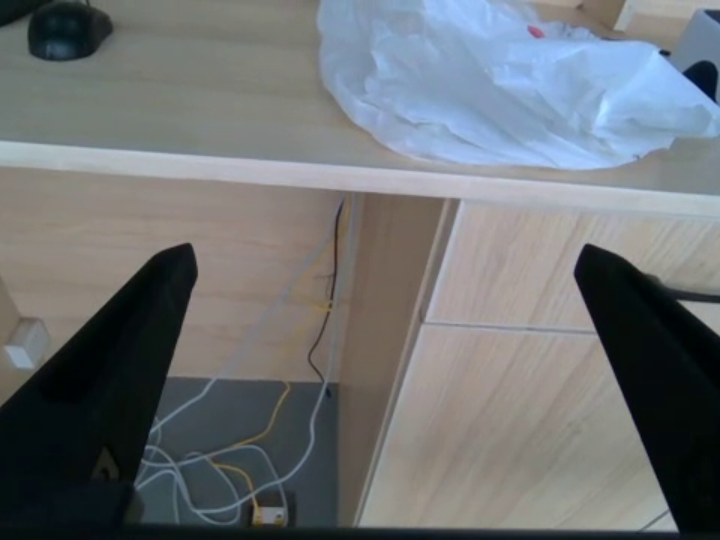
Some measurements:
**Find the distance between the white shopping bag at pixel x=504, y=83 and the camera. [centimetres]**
Approx. 26.5 cm

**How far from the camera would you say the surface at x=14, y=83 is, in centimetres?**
Approx. 35.4 cm

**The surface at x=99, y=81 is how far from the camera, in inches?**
Approx. 14.5 in

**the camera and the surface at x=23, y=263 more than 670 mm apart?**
Yes

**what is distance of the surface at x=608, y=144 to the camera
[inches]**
Approx. 11.8 in

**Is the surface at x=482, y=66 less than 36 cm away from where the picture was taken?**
Yes

